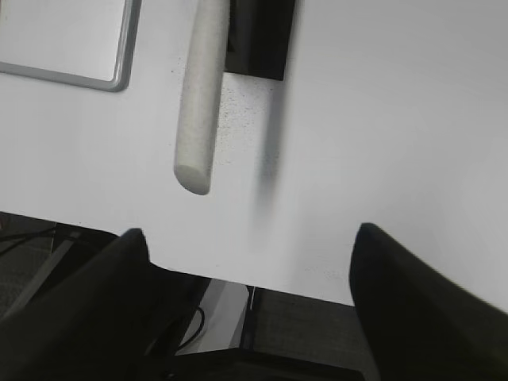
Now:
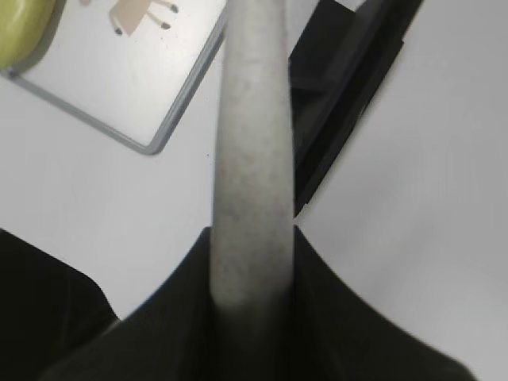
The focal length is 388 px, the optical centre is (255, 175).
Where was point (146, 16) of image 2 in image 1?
out of view
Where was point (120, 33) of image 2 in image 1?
out of view
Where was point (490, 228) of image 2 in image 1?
[478, 31]
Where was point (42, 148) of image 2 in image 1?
[24, 123]
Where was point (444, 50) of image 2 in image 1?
out of view
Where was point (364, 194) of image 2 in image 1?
[336, 48]
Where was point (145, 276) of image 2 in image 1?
[158, 212]
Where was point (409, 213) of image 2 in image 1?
[388, 50]
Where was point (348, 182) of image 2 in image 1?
[316, 43]
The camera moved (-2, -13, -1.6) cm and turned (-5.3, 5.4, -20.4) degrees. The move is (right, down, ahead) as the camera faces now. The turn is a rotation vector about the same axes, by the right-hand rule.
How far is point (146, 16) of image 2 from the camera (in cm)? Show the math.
Match in image 1: out of view, so can't triangulate
Depth by eye ~ 31.8 cm
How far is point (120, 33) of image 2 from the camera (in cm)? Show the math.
Match in image 1: out of view, so can't triangulate
Depth by eye ~ 32.0 cm
